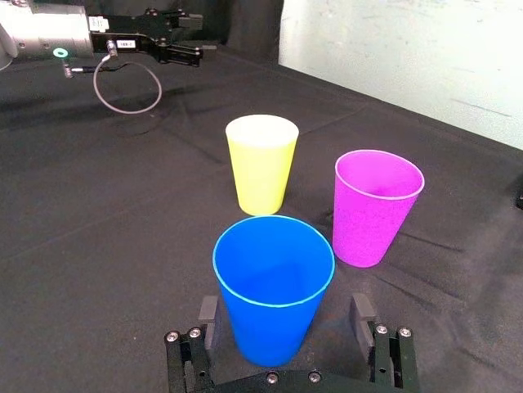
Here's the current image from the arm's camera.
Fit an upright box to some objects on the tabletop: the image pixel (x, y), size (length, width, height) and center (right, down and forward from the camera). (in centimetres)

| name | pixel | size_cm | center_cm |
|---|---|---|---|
| blue plastic cup | [274, 273] | [6.3, 6.1, 8.3] | [0.6, 6.3, 19.2] |

